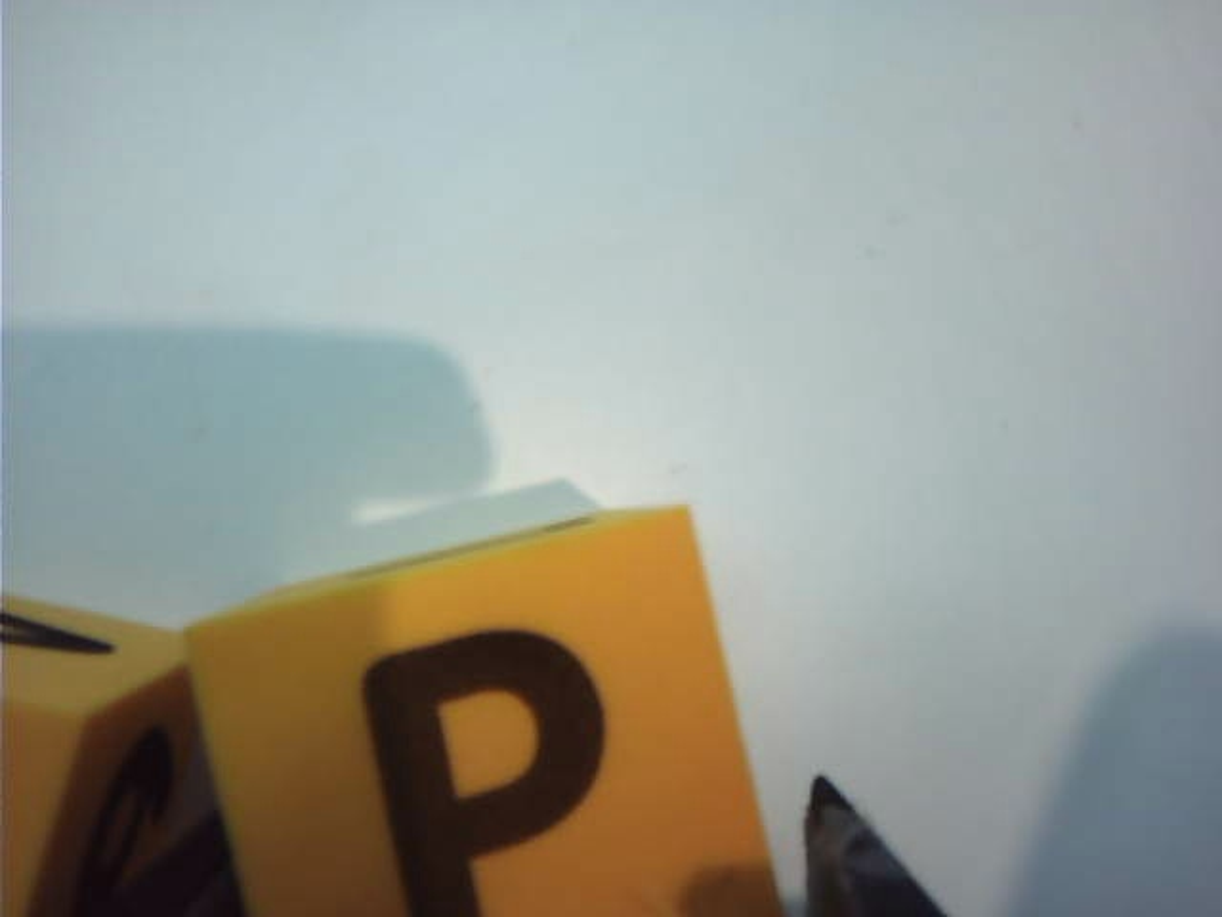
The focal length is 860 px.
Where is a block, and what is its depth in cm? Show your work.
Position in the image: (489, 726)
Opposite edges: (226, 818), (733, 703)
Size in the image = √((733 - 226)² + (818 - 703)²) = 520 px
Real size ≈ 5.0 cm
Distance from the camera = focal length · real size / size in the image = 860 · 5.0 / 520 = 8.3 cm
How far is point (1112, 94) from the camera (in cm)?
16.4
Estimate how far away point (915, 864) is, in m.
0.146
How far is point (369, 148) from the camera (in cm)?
13.5
